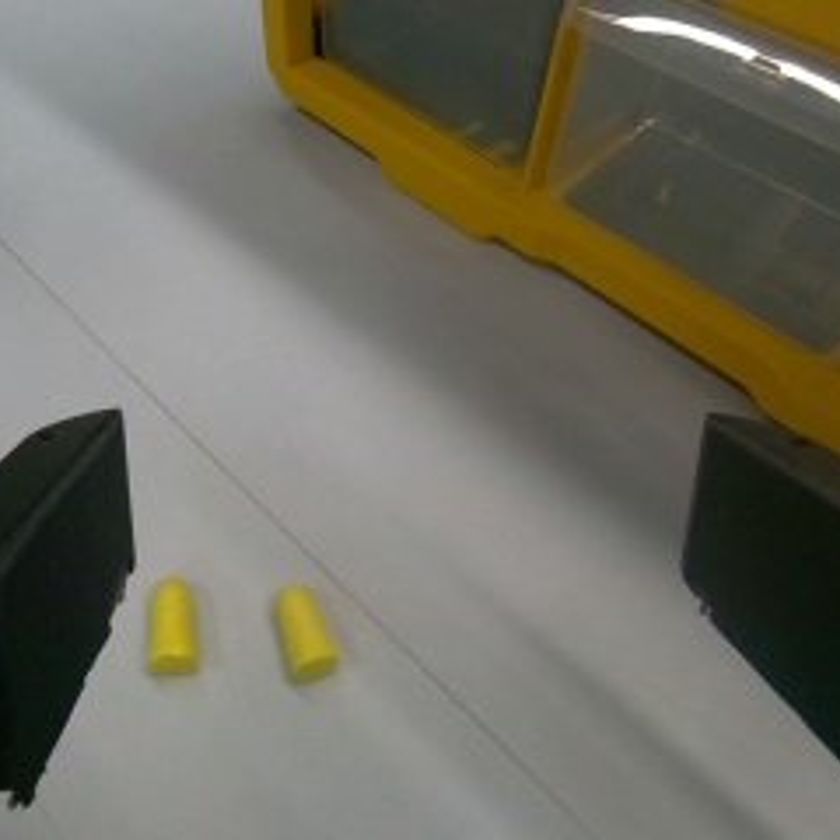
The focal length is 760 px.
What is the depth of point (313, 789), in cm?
18.5
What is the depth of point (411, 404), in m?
0.250
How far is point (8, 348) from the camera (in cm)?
26.6
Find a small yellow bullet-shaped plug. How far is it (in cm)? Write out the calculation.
Pixel: (309, 652)
Edges: (283, 588), (319, 675)
Size in the image = √((319 - 283)² + (675 - 588)²) = 94 px
True size ≈ 2.4 cm
Depth = focal length × true size / size in the image = 760 × 2.4 / 94 = 19.4 cm
